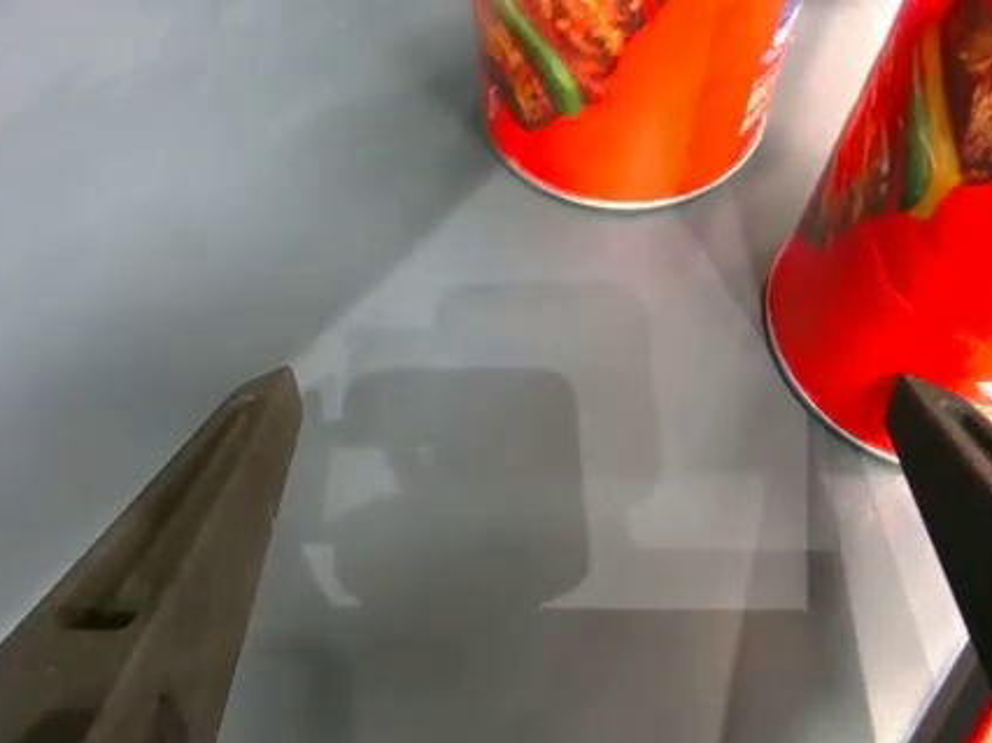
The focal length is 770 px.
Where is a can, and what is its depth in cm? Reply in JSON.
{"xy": [627, 82], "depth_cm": 14.3}
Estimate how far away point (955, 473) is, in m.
0.106
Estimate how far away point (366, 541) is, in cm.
14.3
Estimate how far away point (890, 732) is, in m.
0.124
